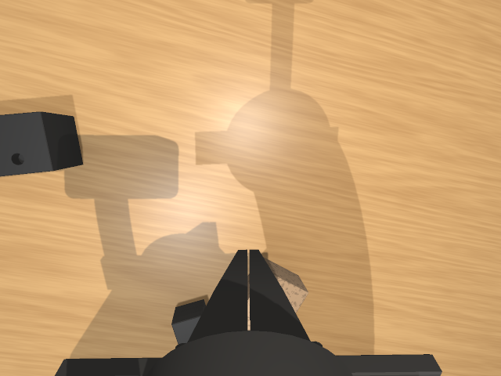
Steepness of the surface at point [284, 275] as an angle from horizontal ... 90°
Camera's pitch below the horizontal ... 79°
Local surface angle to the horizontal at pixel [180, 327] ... 1°
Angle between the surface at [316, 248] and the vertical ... 90°
